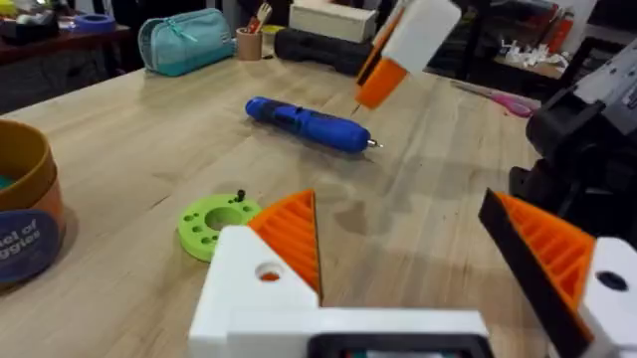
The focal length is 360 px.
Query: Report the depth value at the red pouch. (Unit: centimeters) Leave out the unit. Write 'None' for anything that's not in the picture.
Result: None
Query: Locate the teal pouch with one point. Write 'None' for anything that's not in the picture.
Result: (184, 41)
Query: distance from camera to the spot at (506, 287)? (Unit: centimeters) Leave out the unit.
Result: 37.0
